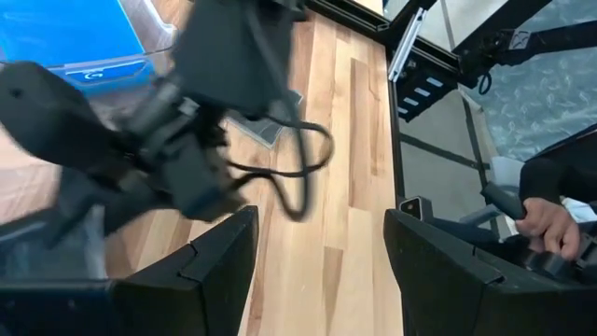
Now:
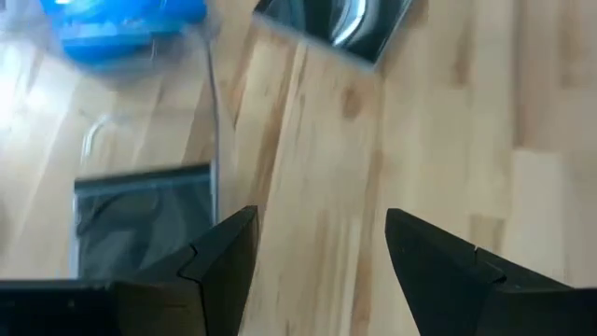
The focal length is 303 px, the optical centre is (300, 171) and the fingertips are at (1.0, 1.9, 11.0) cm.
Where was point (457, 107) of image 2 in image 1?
[320, 178]
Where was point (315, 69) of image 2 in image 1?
[233, 140]
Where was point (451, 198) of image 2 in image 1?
[314, 235]
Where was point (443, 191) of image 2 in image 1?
[310, 230]
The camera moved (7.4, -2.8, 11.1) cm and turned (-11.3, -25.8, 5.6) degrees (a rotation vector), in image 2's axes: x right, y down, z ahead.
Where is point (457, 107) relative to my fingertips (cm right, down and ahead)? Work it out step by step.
Same point in image 1: (320, 178)
Lens distortion: small, but there's too little parallax to triangulate reliably
Depth by eye ≈ 29.8 cm
Right of the camera ≈ 15.6 cm
Down from the camera ≈ -6.3 cm
From the fingertips = (right, down, depth) - fingertips = (15.6, -6.3, 29.8) - (1.0, 1.9, 11.0) = (14.6, -8.2, 18.8) cm
Between the fingers? no
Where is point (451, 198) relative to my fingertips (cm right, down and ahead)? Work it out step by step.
Same point in image 1: (314, 235)
Lens distortion: small
With the camera's turn undone = (314, 235) rotated by (11.3, 25.8, -5.6) degrees = (466, 169)
Disparity in y = 169 - 198 = -29 px
Pixels from centre = 169 - 171 = -2 px
Depth = (focal length * move down - pixels from centre * move ahead) / disparity = (303 * (-2.8) - (-2) * 11.1) / (-29) = (-848.4 - (-22.2)) / (-29) = -826.2 / (-29) = 28.5 cm
Right of the camera = (x - centre x) * depth / focal length = (451 - 300) * 28.5 / 303 = 14.2 cm
Down from the camera = (y - centre y) * depth / focal length = (198 - 171) * 28.5 / 303 = 2.5 cm
From the fingertips = (right, down, depth) - fingertips = (14.2, 2.5, 28.5) - (1.0, 1.9, 11.0) = (13.2, 0.6, 17.5) cm
Between the fingers? no
